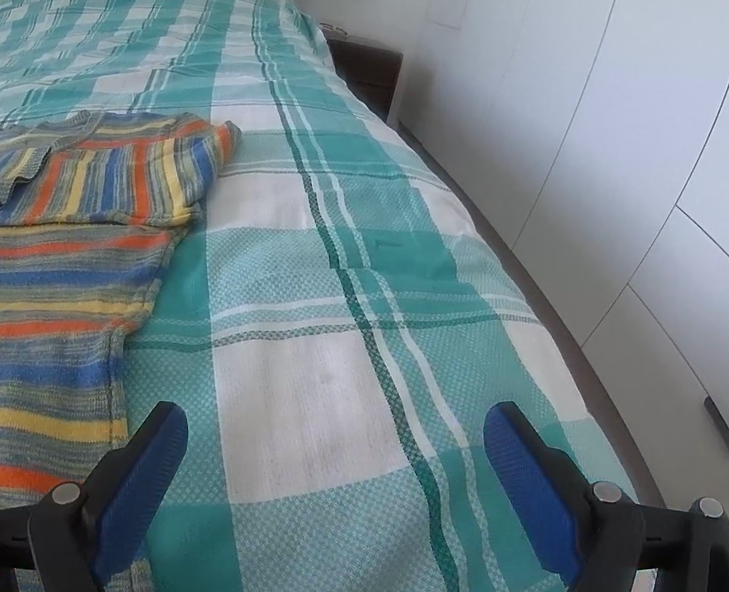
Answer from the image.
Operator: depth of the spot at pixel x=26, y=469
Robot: 10.8cm
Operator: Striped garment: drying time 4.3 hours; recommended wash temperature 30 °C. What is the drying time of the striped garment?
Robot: 4.3 hours
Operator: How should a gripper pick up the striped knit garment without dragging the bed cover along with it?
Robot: Pinch a raised fold of the knit fabric gently and lift it straight up, without catching the cover beneath.
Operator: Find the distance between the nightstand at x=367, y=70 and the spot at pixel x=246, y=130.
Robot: 126.7cm
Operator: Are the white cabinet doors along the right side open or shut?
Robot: The white cabinet doors are shut.
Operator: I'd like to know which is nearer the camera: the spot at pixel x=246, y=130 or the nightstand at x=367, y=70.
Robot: the spot at pixel x=246, y=130
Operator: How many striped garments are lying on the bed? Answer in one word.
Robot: One
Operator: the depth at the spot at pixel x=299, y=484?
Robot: 14.7cm
